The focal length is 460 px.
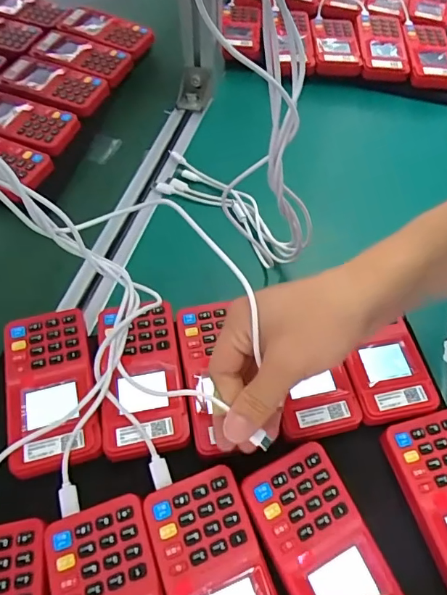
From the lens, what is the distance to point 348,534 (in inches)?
11.56

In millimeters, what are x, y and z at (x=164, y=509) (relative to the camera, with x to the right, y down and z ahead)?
(-37, 132, 298)

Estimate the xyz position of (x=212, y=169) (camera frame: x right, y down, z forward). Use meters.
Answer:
(-0.015, -0.176, 0.623)

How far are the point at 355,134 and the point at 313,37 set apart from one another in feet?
0.475

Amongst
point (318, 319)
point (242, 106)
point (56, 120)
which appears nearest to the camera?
point (318, 319)

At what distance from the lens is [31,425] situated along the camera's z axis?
0.354 metres

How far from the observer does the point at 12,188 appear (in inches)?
11.07

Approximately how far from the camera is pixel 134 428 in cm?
32.9

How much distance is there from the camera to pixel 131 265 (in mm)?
458

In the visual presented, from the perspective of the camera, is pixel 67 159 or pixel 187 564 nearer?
pixel 187 564

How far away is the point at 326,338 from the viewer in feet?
0.856

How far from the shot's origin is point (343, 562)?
0.289 meters

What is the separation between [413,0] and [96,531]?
31.03 inches

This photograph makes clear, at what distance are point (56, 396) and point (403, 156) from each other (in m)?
0.535

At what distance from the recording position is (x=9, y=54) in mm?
554

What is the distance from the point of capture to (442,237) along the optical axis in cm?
27.1

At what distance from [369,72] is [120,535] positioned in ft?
1.916

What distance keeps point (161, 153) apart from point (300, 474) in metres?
0.371

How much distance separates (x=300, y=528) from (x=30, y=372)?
0.713 ft

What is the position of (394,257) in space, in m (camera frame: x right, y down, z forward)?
(0.099, -0.023, 0.262)

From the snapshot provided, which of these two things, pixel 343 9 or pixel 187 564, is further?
pixel 343 9

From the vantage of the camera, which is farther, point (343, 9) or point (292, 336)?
point (343, 9)

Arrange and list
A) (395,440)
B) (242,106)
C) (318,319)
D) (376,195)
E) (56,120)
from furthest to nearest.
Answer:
(376,195)
(242,106)
(56,120)
(395,440)
(318,319)
